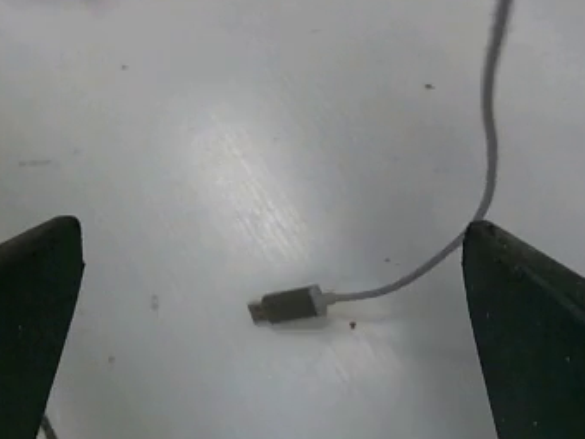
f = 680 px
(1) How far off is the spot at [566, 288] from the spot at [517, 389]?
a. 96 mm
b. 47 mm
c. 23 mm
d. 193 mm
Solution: c.
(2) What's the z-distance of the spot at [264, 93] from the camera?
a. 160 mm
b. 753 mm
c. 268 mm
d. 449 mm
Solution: d.
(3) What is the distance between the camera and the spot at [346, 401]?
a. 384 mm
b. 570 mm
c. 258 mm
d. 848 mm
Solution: a.
